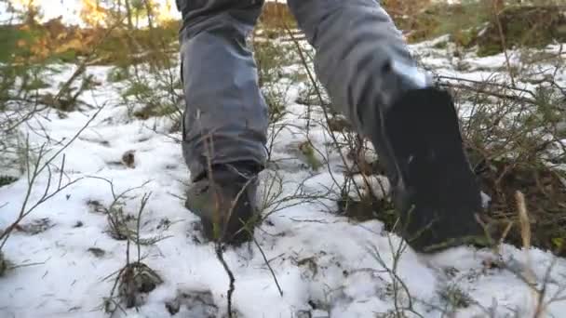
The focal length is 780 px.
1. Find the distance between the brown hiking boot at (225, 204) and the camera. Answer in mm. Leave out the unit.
1297
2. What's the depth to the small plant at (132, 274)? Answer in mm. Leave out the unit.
1174
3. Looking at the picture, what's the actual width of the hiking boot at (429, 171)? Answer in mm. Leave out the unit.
121
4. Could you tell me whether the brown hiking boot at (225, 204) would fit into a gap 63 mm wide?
Nope.
